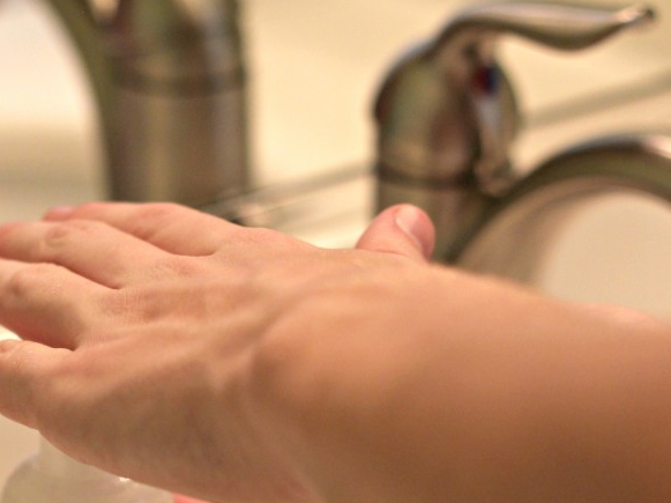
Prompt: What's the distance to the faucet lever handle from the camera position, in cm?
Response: roughly 73.6 cm

